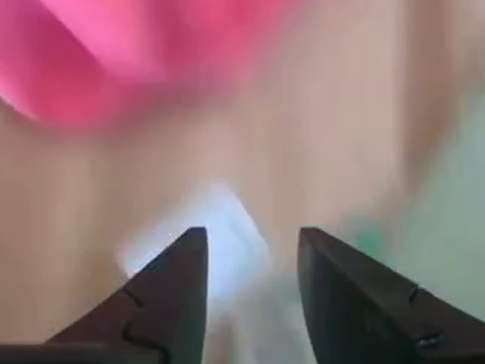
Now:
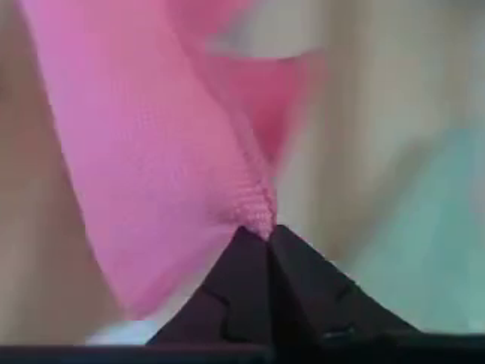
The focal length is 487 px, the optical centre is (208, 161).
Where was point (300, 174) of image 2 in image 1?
[398, 40]
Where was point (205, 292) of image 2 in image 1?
on the gripper
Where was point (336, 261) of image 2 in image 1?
[444, 134]
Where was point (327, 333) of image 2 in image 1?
on the gripper
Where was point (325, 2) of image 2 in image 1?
out of view
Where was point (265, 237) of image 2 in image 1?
on the gripper
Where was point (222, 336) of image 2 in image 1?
on the gripper
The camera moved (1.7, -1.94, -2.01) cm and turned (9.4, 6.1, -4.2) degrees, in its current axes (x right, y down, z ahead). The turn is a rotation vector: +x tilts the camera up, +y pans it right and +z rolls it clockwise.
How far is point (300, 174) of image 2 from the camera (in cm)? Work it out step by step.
In image 1: (398, 40)
Lens distortion: small
With the camera's turn undone = (398, 40) rotated by (-9.4, -6.1, 4.2) degrees = (342, 136)
Disparity in x = 342 - 300 = 42 px
Pixels from centre = 342 - 208 = 134 px
Depth = (focal length · move right - pixels from centre · move ahead) / disparity = (487 · 1.7 - 134 · (-2.01)) / 42 = (827.9 - (-269.34)) / 42 = 1097.24 / 42 = 26.1 cm
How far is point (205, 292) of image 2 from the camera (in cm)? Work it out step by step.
In image 1: it moves with the camera, so can't triangulate
Depth by eye ≈ 7.3 cm
